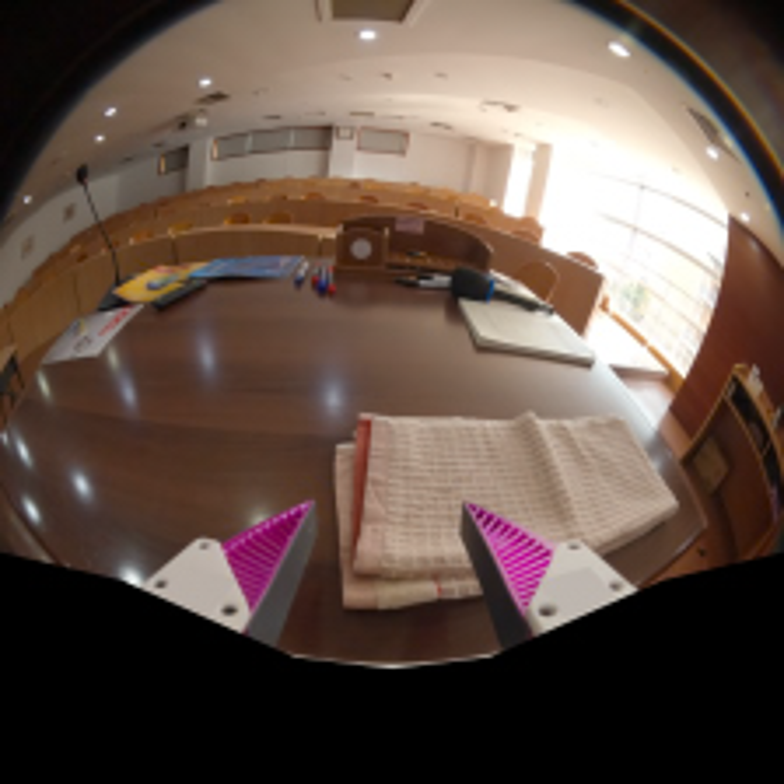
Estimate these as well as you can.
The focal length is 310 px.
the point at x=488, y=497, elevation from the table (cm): 1.6
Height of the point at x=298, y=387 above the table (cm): 0.0
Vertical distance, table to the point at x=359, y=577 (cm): 1.9
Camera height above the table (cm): 22.6
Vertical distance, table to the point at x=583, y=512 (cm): 2.0
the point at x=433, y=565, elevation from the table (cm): 2.6
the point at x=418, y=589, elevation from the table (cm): 2.5
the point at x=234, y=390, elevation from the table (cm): 0.0
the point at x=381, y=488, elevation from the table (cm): 1.6
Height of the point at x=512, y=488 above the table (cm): 1.6
